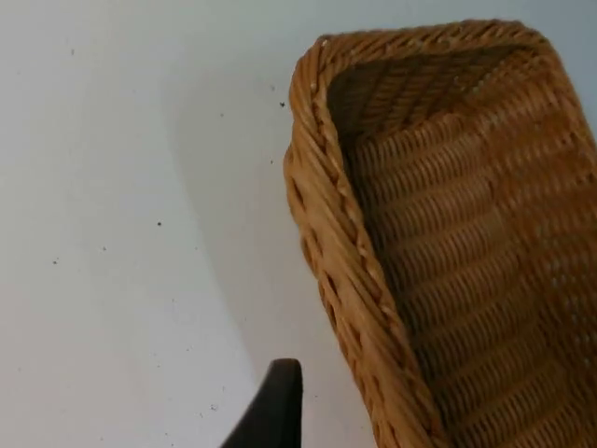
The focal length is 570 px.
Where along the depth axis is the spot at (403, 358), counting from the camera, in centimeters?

21.2 cm

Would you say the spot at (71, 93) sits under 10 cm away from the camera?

no

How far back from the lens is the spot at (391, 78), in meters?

0.278 m

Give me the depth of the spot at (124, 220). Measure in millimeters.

243 mm

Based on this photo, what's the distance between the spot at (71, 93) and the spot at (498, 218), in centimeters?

24.4 cm

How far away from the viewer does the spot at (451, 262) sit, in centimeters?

32.0 cm

